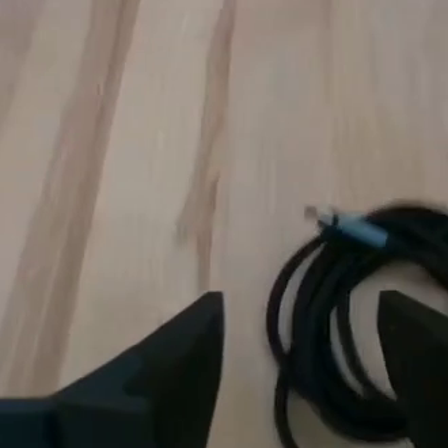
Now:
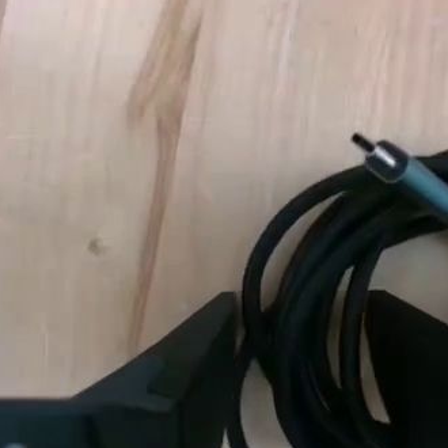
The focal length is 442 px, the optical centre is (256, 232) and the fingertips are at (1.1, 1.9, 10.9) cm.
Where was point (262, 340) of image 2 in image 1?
[292, 372]
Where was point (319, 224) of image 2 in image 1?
[308, 273]
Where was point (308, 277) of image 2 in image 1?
[308, 307]
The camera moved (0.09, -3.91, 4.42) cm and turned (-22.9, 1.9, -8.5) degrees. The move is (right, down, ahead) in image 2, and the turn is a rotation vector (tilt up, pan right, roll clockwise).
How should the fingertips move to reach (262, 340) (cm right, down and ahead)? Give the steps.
Same point in image 1: (292, 372)
Lens distortion: small
Without the rotation = (292, 372) rotated by (22.9, -1.9, 8.5) degrees = (269, 194)
Parallax in y = 194 − 340 = -146 px
Pixels from centre = 194 − 232 = -38 px
Depth = (focal length × move down − pixels from centre × move ahead) ÷ parallax = (442 × (-3.91) − (-38) × 4.42) ÷ (-146) = (-1728.22 − (-167.96)) ÷ (-146) = -1560.26 ÷ (-146) = 10.7 cm
Right of the camera = (x − centre x) × depth ÷ focal length = (262 − 256) × 10.7 ÷ 442 = 0.1 cm
Down from the camera = (y − centre y) × depth ÷ focal length = (340 − 232) × 10.7 ÷ 442 = 2.6 cm
Offset = (right, down, depth) − fingertips = (0.1, 2.6, 10.7) − (1.1, 1.9, 10.9) = (-1.0, 0.7, -0.2) cm
Between the fingers? yes
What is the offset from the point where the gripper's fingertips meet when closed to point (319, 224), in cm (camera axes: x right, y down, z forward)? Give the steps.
Same point in image 1: (308, 273)
Lens distortion: small
Without the rotation = (308, 273) rotated by (22.9, -1.9, 8.5) degrees = (302, 99)
Parallax in y = 99 − 224 = -125 px
Pixels from centre = 99 − 232 = -133 px
Depth = (focal length × move down − pixels from centre × move ahead) ÷ parallax = (442 × (-3.91) − (-133) × 4.42) ÷ (-125) = (-1728.22 − (-587.86)) ÷ (-125) = -1140.36 ÷ (-125) = 9.1 cm
Right of the camera = (x − centre x) × depth ÷ focal length = (319 − 256) × 9.1 ÷ 442 = 1.3 cm
Down from the camera = (y − centre y) × depth ÷ focal length = (224 − 232) × 9.1 ÷ 442 = -0.2 cm
Offset = (right, down, depth) − fingertips = (1.3, -0.2, 9.1) − (1.1, 1.9, 10.9) = (0.2, -2.1, -1.8) cm
Between the fingers? no
